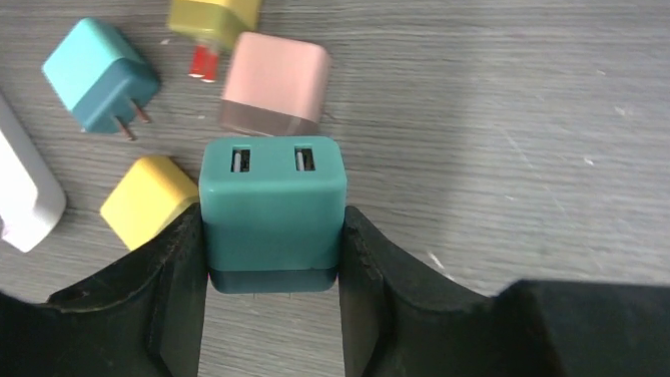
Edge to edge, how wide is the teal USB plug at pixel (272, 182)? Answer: 1.6 in wide.
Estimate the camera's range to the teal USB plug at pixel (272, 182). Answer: Depth: 4.6 in.
